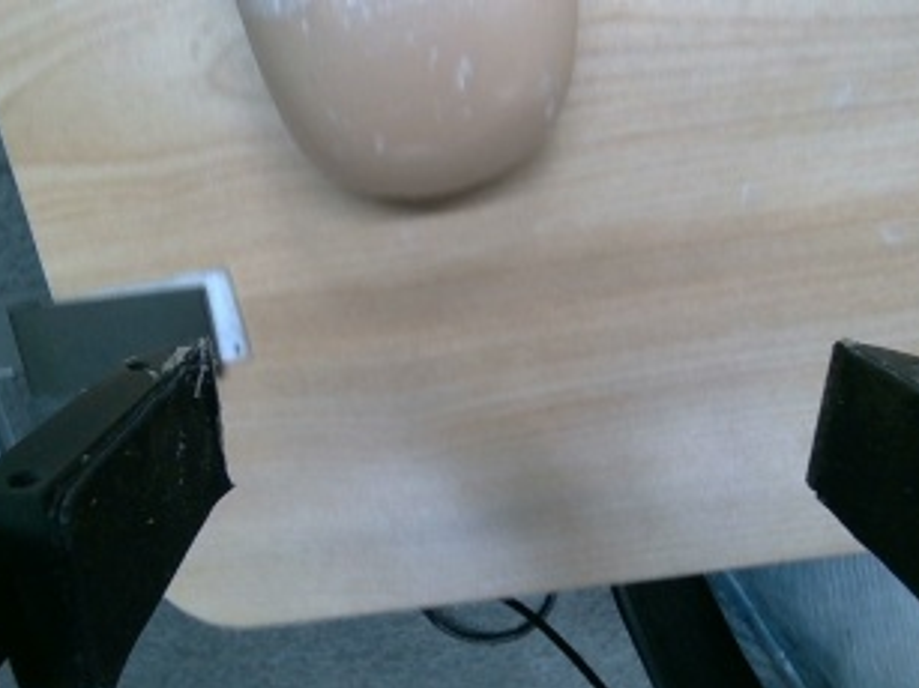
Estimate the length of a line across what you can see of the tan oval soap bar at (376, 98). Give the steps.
True span ≈ 4.9 cm
Edges: (273, 98), (561, 98)
Span in the image = 561 − 273 = 288 px
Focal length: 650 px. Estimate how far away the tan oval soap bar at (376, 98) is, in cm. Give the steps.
Depth = focal length × true span ÷ span in the image = 650 × 4.9 ÷ 288 = 11.1 cm
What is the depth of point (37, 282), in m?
0.838
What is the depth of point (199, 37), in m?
0.127
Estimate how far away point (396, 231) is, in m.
0.134
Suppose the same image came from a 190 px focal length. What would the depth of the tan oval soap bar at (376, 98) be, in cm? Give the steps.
Depth = focal length × true span ÷ span in the image = 190 × 4.9 ÷ 288 = 3.2 cm
